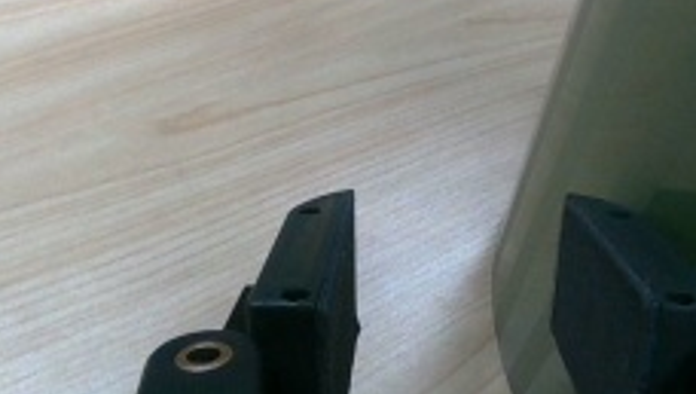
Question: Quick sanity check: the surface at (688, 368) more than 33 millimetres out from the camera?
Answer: yes

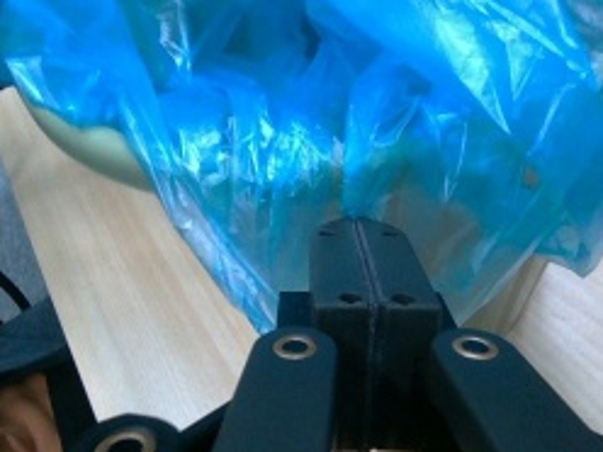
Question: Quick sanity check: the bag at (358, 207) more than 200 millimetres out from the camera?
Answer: no

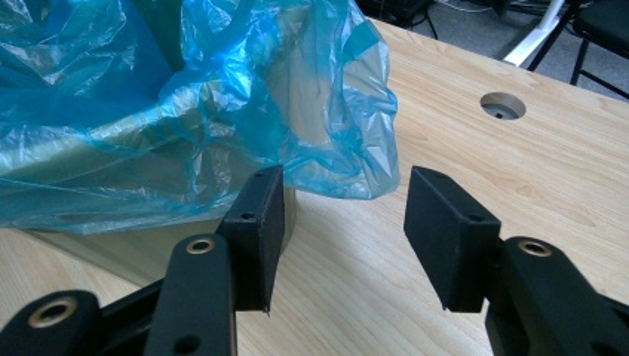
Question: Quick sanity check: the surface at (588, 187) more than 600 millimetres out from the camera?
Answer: no

